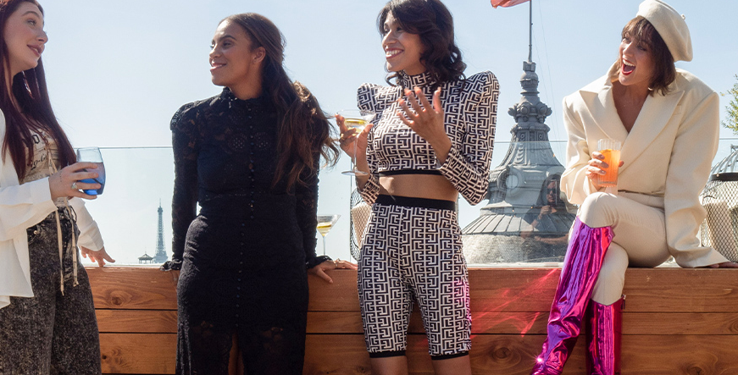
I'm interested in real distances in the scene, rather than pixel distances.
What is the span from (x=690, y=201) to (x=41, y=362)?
2282 mm

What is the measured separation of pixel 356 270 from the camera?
9.76 feet

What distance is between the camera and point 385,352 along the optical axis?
251 centimetres

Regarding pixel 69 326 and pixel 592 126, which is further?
pixel 592 126

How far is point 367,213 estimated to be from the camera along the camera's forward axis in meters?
3.56

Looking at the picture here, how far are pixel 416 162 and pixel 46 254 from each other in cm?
121

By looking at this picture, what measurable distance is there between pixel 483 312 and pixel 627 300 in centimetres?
55

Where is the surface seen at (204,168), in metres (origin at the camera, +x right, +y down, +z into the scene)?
(-0.56, -0.06, 2.55)

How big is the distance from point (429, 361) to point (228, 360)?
0.82 meters

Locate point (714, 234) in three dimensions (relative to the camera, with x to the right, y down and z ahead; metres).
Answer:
(1.48, 0.20, 3.18)

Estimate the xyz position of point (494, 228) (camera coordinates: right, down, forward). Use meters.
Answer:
(0.82, 0.27, 4.84)

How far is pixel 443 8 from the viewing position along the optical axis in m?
2.65

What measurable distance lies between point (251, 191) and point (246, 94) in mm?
366

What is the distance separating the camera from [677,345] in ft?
9.31

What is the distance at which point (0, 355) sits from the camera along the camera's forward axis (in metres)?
2.05

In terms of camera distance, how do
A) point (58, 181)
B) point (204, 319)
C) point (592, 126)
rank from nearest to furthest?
point (58, 181), point (204, 319), point (592, 126)

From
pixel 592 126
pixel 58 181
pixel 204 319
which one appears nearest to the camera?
pixel 58 181

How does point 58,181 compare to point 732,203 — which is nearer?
point 58,181

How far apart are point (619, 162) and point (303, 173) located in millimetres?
1169

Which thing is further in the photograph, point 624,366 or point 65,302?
point 624,366

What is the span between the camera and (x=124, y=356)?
3.07 metres

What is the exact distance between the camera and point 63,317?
2266 mm

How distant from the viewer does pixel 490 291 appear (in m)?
2.92
